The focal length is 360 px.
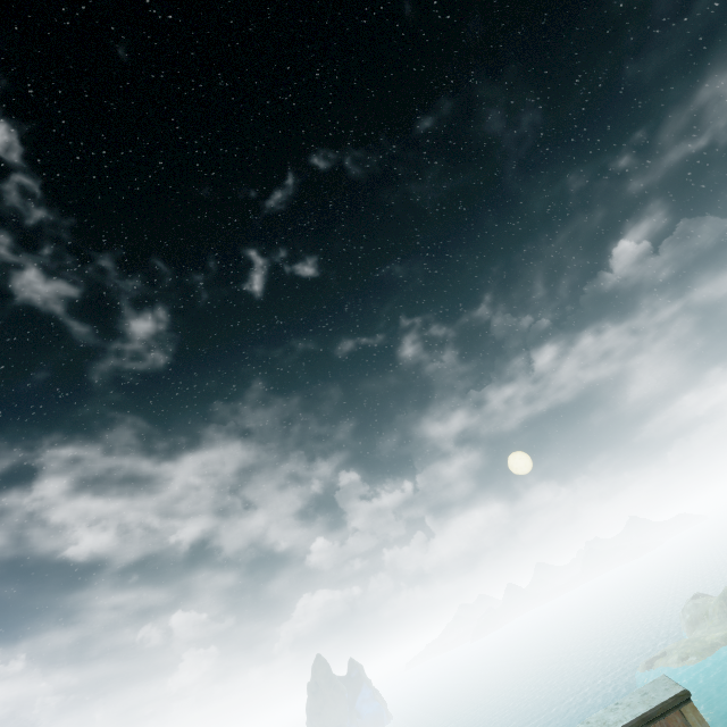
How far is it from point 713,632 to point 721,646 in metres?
8.77

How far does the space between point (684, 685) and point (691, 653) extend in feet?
28.4

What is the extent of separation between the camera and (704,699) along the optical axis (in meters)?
57.2

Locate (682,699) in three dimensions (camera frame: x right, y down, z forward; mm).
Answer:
(4746, 5000, 5414)

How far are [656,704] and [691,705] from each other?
0.50 metres

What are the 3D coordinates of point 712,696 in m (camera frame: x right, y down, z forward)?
(54.41, 51.94, 56.62)

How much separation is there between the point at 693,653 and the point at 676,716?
95.0 m

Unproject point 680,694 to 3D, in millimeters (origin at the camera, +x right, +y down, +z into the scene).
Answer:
(4749, 4953, 5438)

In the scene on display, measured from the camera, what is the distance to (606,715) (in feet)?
18.7

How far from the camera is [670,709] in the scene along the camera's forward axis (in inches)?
213

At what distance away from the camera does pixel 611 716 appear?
18.5 feet

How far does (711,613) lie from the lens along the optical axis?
76.6 meters

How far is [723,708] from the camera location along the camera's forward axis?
174 ft

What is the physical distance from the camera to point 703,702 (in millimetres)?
56750

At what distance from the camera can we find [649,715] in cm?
535

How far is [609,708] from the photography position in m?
5.83
